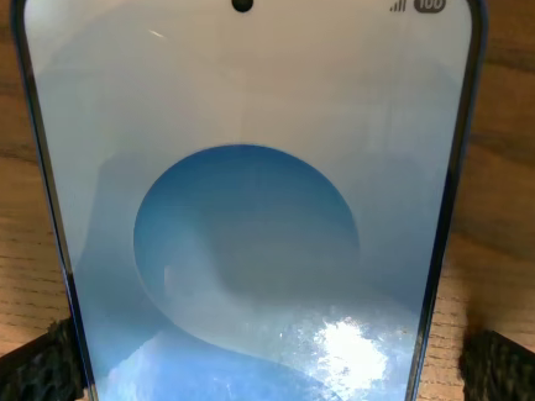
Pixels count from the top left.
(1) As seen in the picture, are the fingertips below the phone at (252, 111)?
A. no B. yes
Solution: B.
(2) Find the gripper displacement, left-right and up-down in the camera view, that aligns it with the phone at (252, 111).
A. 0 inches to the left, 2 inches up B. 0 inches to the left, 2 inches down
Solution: A.
